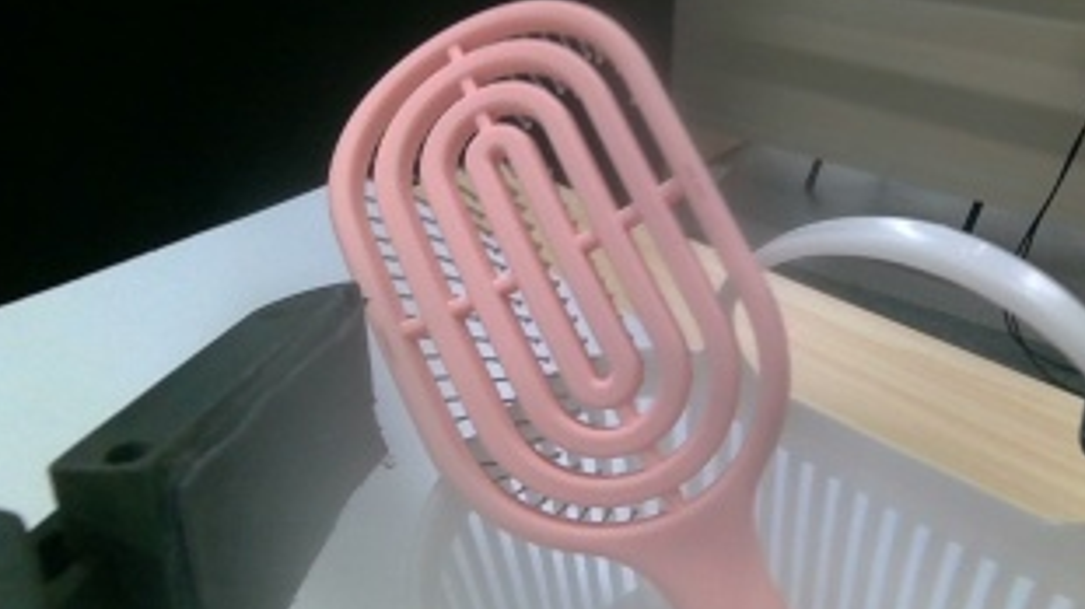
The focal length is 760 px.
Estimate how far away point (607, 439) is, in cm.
14.6
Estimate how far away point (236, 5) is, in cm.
112.4
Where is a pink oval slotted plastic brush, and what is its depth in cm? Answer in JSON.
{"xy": [568, 344], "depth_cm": 14.9}
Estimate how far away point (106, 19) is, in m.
0.99
